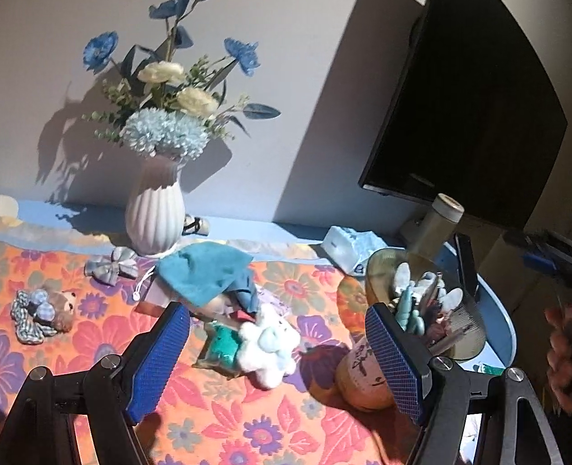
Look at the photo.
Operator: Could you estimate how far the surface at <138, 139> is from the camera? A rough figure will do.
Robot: 28 centimetres.
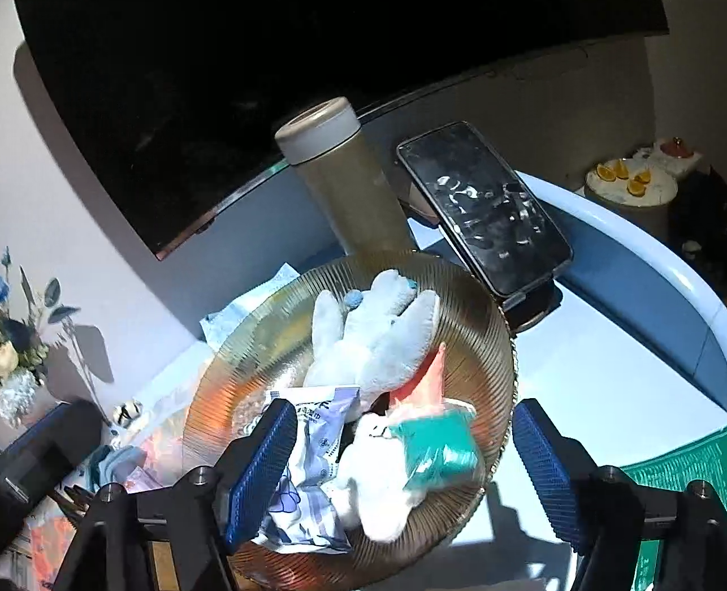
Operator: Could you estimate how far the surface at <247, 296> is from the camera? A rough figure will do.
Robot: 35 centimetres.
